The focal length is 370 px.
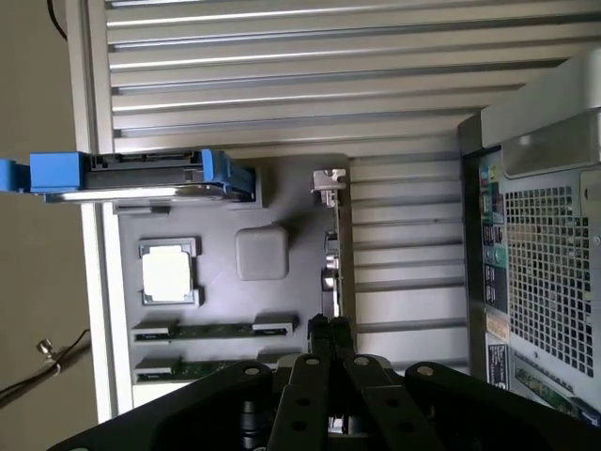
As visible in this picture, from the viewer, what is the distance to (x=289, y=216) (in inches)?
13.31

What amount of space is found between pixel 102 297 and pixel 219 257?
0.398 ft

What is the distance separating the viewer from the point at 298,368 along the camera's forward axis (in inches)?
4.14

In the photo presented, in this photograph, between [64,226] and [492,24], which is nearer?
[492,24]

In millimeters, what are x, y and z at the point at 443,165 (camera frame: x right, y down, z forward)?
(133, -59, 340)

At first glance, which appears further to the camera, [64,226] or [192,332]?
[64,226]

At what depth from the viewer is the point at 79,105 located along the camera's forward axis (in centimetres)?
34.4

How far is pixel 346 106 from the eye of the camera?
339 mm

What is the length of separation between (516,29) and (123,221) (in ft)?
1.314

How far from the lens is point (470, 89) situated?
0.334 meters

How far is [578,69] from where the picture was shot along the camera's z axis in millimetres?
186

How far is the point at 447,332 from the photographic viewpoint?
13.61 inches

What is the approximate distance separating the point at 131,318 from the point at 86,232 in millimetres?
92

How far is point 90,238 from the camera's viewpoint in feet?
1.139

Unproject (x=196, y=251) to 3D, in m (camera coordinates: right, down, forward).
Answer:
(-0.092, 0.019, 0.331)

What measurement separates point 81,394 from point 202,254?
47.75 inches

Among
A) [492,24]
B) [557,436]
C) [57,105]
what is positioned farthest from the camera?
[57,105]
